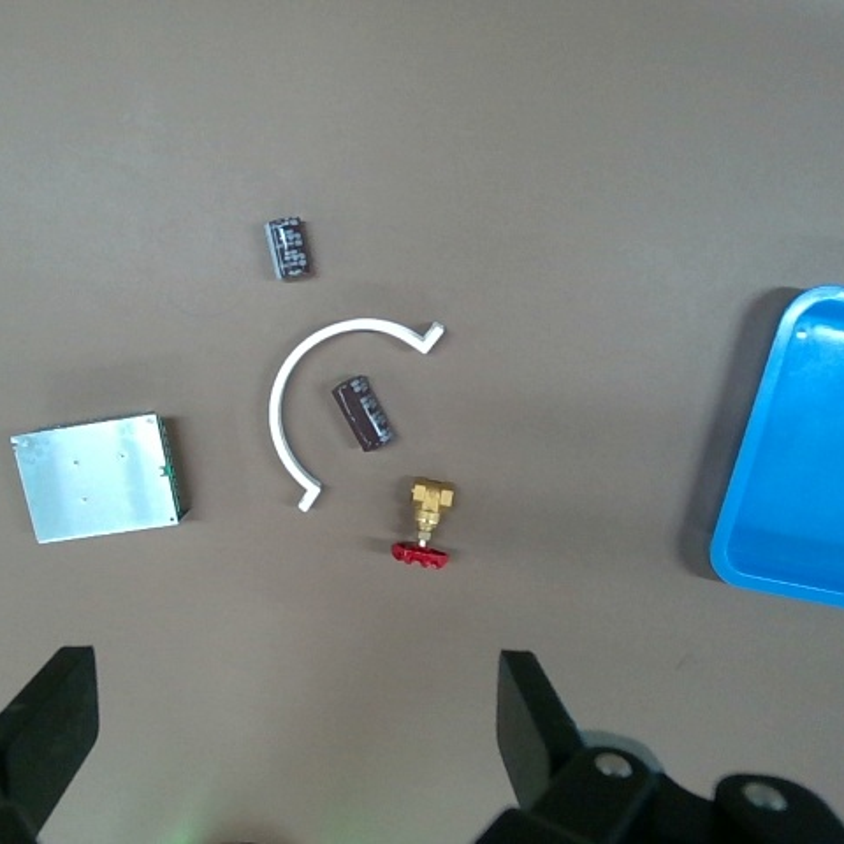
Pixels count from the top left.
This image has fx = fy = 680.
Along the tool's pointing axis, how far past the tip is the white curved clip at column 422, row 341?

Roughly 16.5 in.

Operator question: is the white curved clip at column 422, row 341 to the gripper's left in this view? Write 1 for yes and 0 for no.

0

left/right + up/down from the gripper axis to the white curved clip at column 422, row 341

Right: 3.1 in, then up: 3.9 in.

